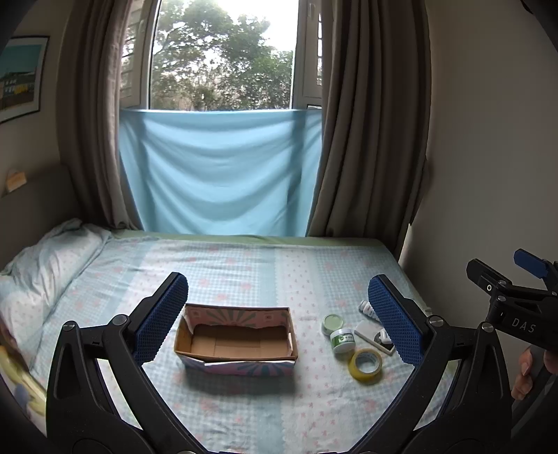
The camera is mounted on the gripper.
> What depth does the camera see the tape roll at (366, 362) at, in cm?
Roughly 37.9 centimeters.
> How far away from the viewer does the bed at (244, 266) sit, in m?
Depth: 0.694 meters.
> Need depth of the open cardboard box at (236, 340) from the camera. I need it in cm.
I'd say 44.6 centimeters.
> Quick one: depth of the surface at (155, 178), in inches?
Close to 33.7 inches.
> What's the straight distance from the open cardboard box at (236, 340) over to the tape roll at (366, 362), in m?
0.310 meters or so.
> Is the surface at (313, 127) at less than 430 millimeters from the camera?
No.
